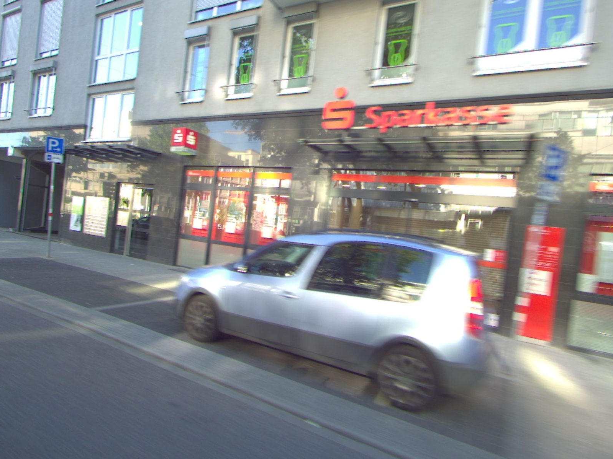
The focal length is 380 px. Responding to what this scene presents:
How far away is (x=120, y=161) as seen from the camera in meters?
12.6

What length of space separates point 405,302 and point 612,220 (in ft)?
18.3

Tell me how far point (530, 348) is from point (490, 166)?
127 inches

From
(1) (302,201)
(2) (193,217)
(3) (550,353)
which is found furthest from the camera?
(2) (193,217)

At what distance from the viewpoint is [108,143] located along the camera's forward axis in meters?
12.9

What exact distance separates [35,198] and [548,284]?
19785 mm

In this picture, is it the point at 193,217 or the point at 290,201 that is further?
the point at 193,217

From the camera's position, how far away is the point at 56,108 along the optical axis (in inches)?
574

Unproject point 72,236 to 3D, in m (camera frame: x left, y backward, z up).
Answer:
(8.61, -13.62, -0.27)

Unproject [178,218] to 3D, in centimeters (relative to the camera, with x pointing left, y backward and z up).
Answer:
(384, -1119, 31)

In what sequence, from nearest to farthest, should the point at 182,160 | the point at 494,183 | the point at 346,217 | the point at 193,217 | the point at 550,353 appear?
1. the point at 550,353
2. the point at 494,183
3. the point at 182,160
4. the point at 193,217
5. the point at 346,217

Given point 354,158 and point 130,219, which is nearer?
point 354,158

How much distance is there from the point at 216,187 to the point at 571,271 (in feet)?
27.4

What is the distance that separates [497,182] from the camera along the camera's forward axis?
290 inches

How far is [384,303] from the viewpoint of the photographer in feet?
12.2

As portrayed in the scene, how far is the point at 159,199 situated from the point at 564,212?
1029 cm

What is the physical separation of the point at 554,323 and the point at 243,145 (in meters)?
7.89

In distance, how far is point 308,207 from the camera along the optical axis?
909 centimetres

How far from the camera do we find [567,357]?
20.2 feet

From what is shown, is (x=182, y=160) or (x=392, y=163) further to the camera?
(x=182, y=160)

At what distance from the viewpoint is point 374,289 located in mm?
3834

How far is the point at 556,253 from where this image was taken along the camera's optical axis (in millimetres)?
6679

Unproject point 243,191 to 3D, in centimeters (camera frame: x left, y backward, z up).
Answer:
(174, -1030, 99)
